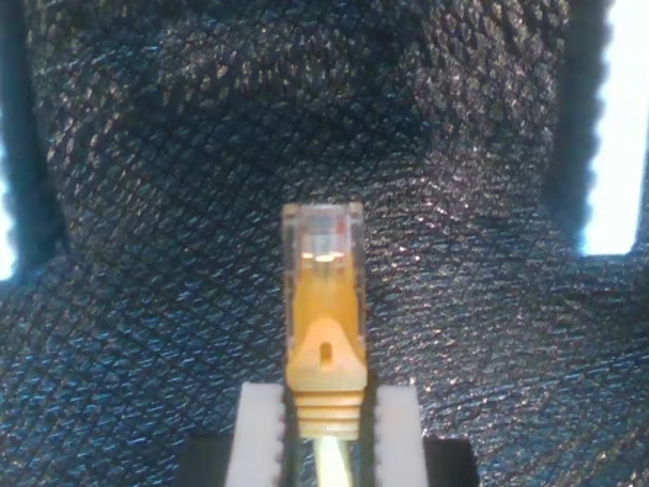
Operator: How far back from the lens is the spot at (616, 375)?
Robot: The spot at (616, 375) sits about 44.2 cm away.
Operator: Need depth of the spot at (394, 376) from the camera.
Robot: I'd estimate 44.5 cm.
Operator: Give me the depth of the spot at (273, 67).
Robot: About 45.1 cm.
